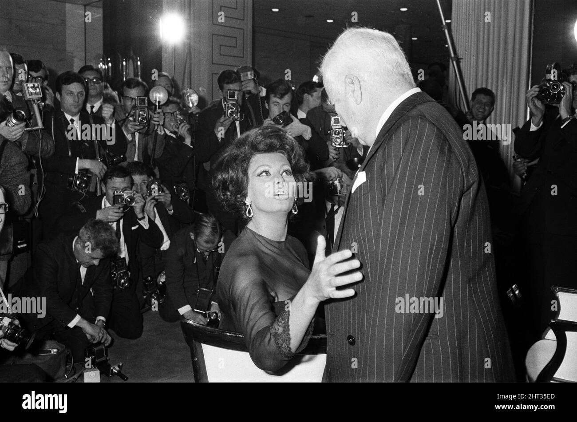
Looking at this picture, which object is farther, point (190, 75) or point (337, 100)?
point (190, 75)

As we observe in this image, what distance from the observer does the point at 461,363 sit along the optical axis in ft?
3.74

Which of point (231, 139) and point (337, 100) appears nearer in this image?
point (337, 100)

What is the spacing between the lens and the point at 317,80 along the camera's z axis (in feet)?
17.1

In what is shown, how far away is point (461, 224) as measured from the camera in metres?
1.12

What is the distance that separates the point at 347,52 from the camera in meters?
1.21

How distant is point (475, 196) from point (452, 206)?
95 millimetres

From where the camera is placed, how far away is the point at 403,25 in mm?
11906

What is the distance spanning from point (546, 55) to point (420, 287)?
1027 cm

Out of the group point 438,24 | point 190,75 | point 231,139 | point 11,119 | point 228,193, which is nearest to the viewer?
point 228,193

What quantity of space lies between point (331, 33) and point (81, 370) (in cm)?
1118

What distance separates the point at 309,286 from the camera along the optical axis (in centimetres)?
114

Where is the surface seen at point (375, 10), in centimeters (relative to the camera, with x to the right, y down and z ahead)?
(169, -390, 1088)

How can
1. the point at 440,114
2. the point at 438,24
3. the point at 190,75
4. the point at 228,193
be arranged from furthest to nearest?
the point at 438,24 > the point at 190,75 > the point at 228,193 > the point at 440,114

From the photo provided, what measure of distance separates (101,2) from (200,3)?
268cm

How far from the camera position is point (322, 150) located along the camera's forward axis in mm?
4082

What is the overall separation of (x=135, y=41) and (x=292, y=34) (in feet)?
21.1

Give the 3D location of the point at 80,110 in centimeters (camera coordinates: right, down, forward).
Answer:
(-148, -72, 399)

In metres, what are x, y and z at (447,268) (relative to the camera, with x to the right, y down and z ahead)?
(0.32, 0.12, 1.13)

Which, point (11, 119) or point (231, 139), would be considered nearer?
point (11, 119)

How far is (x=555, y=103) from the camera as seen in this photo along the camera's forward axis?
3422 mm

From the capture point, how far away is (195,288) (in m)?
3.99

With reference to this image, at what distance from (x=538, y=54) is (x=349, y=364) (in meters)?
10.6
